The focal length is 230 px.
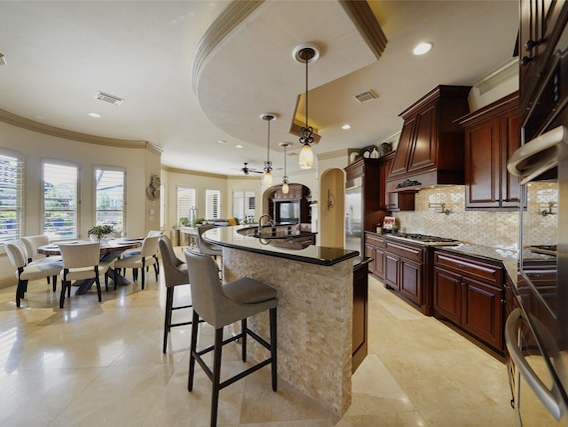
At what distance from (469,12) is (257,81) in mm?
1692

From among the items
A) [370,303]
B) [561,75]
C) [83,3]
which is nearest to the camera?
[561,75]

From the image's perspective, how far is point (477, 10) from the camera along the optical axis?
1641mm

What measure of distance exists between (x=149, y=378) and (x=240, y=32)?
8.75 ft

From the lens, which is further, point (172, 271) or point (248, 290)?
point (172, 271)

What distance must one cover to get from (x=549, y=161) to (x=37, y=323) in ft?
14.2

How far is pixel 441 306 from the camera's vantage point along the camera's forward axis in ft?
8.54

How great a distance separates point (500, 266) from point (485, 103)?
6.14 feet

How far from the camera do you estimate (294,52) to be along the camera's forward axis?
5.69 feet

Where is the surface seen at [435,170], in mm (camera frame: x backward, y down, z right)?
(-2731, -516, 1826)

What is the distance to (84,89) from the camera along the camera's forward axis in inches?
119

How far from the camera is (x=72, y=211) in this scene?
15.6 ft

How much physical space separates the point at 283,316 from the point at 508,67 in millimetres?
3215

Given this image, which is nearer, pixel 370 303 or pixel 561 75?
pixel 561 75

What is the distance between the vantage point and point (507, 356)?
5.31 feet

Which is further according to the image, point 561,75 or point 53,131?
point 53,131

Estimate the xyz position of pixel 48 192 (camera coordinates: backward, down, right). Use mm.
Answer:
(-4424, -400, -4495)

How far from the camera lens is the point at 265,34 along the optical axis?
159 cm

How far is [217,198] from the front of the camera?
9.68 m

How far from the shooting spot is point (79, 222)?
4824 millimetres

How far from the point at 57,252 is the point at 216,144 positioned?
346 cm

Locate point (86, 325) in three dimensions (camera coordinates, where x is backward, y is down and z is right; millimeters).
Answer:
(-2620, 1267, -2237)

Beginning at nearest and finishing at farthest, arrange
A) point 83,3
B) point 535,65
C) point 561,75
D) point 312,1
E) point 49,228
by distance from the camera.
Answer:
point 561,75
point 535,65
point 312,1
point 83,3
point 49,228
